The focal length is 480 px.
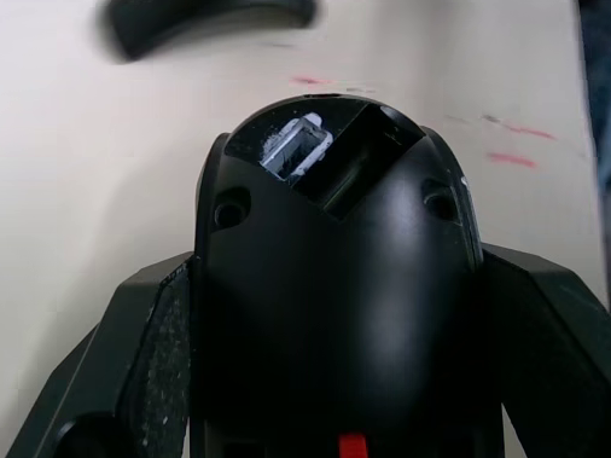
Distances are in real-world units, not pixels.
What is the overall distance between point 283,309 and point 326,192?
2.9cm

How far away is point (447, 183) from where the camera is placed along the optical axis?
95mm

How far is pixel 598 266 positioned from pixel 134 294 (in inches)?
7.23

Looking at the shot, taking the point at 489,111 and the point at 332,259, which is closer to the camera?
the point at 332,259

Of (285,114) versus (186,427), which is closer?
(186,427)

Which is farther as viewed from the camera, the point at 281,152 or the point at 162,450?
the point at 281,152

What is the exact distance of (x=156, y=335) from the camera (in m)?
0.066

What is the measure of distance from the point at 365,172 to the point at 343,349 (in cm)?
4.1

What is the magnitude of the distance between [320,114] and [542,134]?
159 millimetres

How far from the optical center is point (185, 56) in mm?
236

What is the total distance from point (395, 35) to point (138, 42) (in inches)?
5.25

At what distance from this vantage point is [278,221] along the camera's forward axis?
0.088 m

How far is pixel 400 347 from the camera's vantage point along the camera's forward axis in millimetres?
79

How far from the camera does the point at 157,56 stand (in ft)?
0.771

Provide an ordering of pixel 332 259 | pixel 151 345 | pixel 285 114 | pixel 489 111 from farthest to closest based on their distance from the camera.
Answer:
pixel 489 111 → pixel 285 114 → pixel 332 259 → pixel 151 345

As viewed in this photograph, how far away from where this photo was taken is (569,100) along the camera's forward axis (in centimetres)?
23.5

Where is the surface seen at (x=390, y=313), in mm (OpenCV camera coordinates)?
(14, 14, 81)

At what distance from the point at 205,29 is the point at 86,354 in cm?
21.9

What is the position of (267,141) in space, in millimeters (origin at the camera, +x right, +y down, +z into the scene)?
(-8, -19, 101)

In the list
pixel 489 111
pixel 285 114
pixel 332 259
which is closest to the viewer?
pixel 332 259

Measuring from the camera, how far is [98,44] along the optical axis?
0.777 feet

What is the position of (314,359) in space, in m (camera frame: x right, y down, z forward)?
(0.001, 0.021, 0.078)

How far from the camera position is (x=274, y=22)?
24.6cm
